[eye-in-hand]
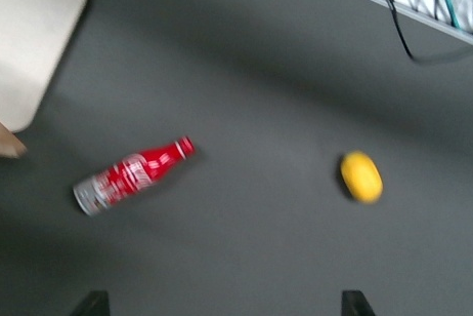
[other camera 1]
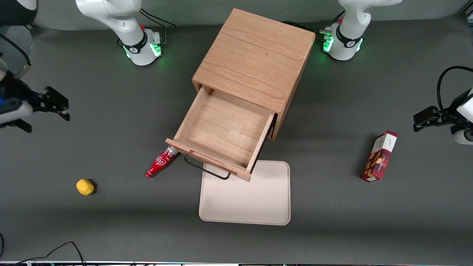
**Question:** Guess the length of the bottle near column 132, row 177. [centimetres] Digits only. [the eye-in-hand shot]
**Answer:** 19.4

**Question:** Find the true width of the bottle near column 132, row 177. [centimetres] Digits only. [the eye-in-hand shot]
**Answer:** 5.4

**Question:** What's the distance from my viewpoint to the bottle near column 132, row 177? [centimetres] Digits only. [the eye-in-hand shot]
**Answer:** 59.2

